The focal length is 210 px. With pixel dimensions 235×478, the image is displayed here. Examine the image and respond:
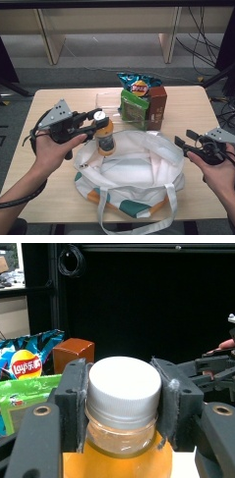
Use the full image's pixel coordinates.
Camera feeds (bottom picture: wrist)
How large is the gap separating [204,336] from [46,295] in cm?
99.8

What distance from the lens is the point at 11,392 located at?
0.969 ft

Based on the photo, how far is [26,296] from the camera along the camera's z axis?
51.45 inches

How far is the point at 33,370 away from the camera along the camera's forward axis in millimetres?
347

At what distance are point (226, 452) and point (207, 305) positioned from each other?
1134 millimetres

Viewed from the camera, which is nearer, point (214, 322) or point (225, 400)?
point (214, 322)

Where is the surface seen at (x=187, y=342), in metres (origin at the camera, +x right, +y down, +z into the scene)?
(0.374, -0.097, 1.173)

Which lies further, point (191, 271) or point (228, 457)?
point (191, 271)

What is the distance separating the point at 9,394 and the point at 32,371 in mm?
61

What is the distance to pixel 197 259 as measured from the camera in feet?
3.379

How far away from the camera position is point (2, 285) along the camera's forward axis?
5.085 ft

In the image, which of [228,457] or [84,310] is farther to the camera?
[84,310]

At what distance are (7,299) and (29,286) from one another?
42.8cm

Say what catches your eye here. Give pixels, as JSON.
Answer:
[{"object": "white cap", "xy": [124, 385]}]

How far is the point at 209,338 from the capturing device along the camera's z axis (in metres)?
1.115

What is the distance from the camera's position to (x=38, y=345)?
1.199 feet

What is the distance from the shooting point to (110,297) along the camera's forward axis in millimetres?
1297

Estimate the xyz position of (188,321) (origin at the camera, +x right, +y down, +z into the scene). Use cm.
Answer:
(36.7, -20.1, 113.6)
